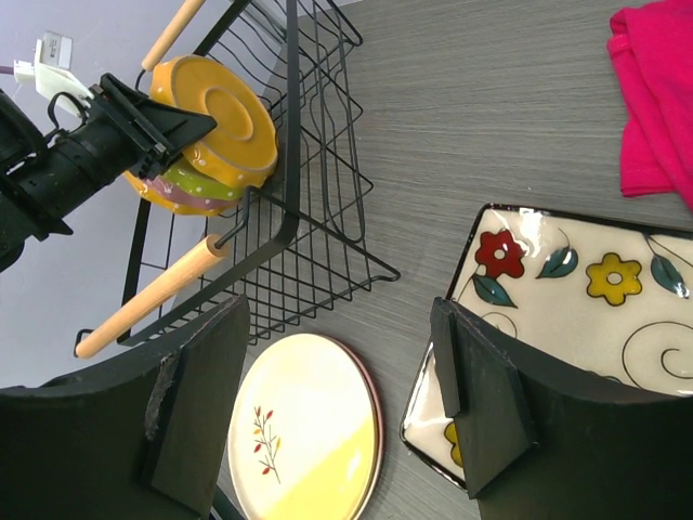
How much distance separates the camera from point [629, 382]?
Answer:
Roughly 26.2 cm.
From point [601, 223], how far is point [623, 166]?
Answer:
Roughly 7.7 cm.
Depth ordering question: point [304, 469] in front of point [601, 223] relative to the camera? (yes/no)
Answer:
No.
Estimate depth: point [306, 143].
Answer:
Roughly 61.2 cm.
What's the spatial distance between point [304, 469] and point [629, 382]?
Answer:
Roughly 30.4 cm.
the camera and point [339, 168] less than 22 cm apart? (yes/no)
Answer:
No.
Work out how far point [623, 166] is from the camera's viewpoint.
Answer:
Roughly 33.1 cm.
